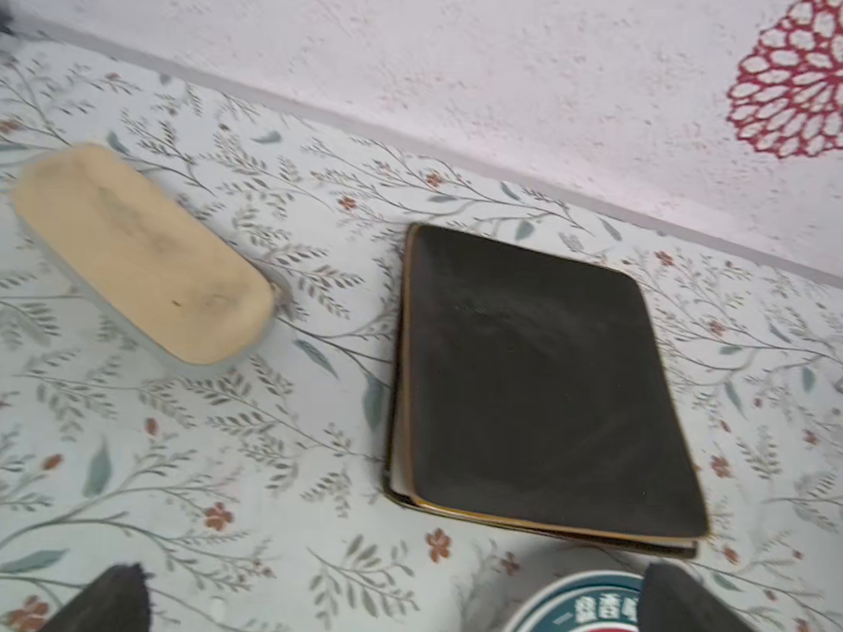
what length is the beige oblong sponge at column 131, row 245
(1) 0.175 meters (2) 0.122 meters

1

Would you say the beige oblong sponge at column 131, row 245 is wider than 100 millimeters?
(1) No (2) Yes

1

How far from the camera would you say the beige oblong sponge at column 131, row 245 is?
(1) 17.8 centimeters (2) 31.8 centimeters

2

